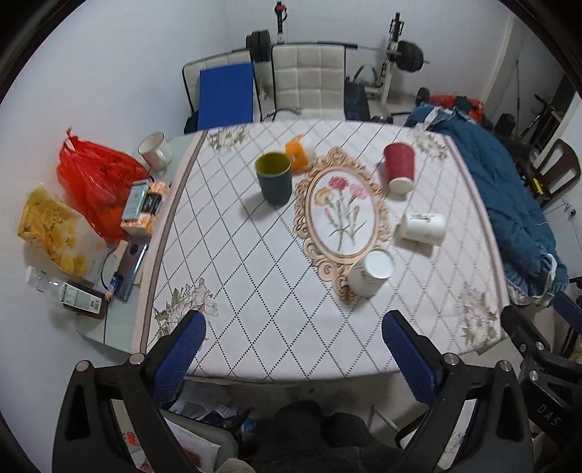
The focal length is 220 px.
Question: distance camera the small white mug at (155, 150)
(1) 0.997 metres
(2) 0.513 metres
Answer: (2) 0.513 metres

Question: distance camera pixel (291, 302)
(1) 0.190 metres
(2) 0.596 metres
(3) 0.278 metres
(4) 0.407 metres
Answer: (4) 0.407 metres

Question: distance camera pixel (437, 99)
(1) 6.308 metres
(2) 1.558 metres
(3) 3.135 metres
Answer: (2) 1.558 metres

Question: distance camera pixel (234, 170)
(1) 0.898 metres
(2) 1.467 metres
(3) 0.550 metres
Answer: (3) 0.550 metres

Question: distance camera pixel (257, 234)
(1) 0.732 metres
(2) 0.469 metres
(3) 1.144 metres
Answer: (2) 0.469 metres

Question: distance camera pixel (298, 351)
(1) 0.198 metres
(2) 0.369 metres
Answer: (2) 0.369 metres

